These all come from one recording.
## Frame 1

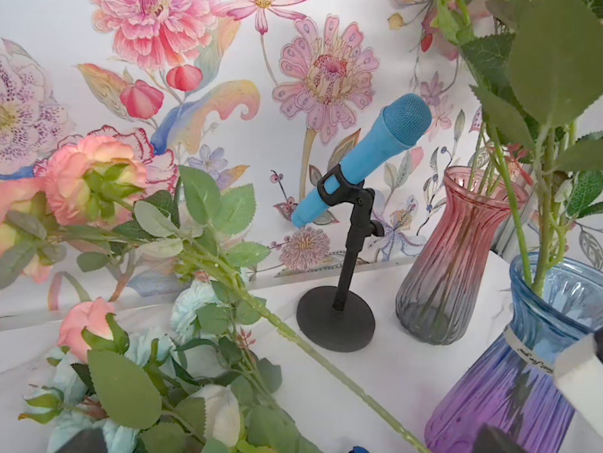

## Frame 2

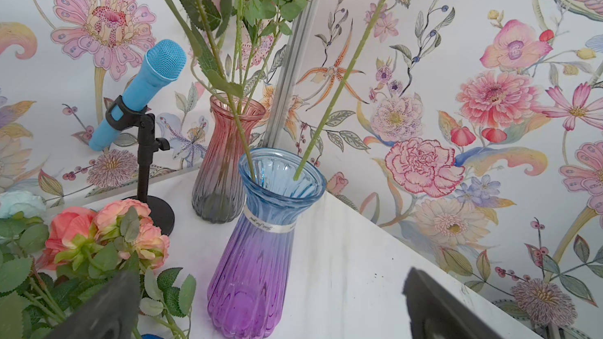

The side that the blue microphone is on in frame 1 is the right.
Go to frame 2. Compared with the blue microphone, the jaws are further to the right in the image.
